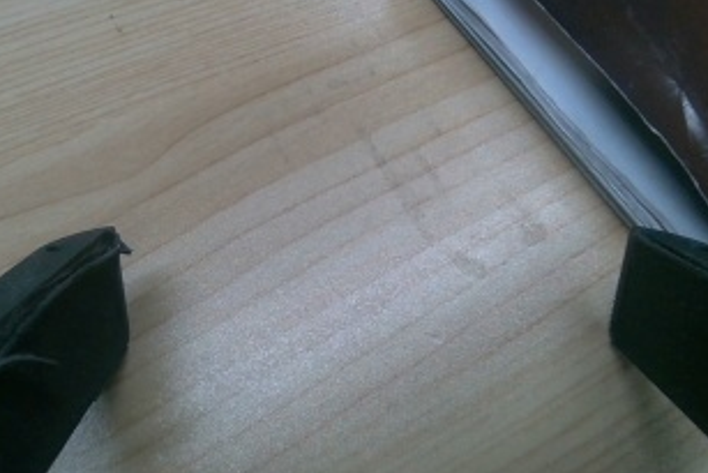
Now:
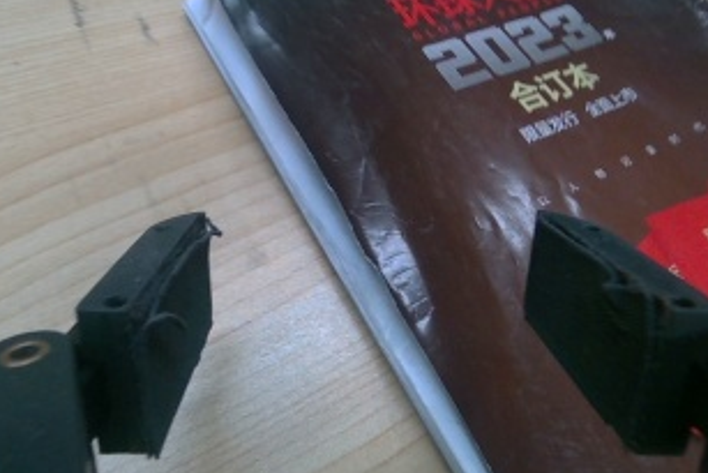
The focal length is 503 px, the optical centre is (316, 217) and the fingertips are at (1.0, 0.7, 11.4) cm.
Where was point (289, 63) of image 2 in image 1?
out of view
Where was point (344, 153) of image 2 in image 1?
[655, 82]
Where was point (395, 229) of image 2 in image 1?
out of view
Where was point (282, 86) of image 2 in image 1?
out of view
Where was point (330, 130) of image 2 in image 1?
[626, 52]
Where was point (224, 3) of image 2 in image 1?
out of view
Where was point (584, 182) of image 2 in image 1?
out of view
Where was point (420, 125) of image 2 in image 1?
out of view
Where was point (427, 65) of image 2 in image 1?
out of view
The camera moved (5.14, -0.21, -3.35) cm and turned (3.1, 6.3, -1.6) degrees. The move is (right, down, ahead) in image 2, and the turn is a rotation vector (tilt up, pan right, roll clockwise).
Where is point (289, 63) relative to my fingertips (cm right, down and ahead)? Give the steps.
In image 1: out of view, so can't triangulate
Estimated depth ≈ 17.1 cm
Right of the camera = (x - centre x) × depth / focal length = (289 - 316) × 17.1 / 503 = -0.9 cm
Down from the camera = (y - centre y) × depth / focal length = (63 - 217) × 17.1 / 503 = -5.2 cm
From the fingertips = (right, down, depth) - fingertips = (-0.9, -5.2, 17.1) - (1.0, 0.7, 11.4) = (-1.9, -5.9, 5.7) cm
If I closed now, would that point be between the fingertips? no
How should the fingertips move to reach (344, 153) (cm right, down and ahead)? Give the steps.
In image 1: (655, 82)
Lens distortion: small
Without the rotation = (655, 82) rotated by (-3.1, -6.3, 1.6) degrees = (579, 126)
Parallax in x = 579 - 344 = 235 px
Pixels from centre = 579 - 316 = 263 px
Depth = (focal length × move right - pixels from centre × move ahead) / parallax = (503 × 5.14 - 263 × (-3.35)) / 235 = (2585.42 - (-881.05)) / 235 = 3466.47 / 235 = 14.8 cm
Right of the camera = (x - centre x) × depth / focal length = (344 - 316) × 14.8 / 503 = 0.8 cm
Down from the camera = (y - centre y) × depth / focal length = (153 - 217) × 14.8 / 503 = -1.9 cm
From the fingertips = (right, down, depth) - fingertips = (0.8, -1.9, 14.8) - (1.0, 0.7, 11.4) = (-0.2, -2.6, 3.4) cm
If I closed now, would that point be between the fingertips? no
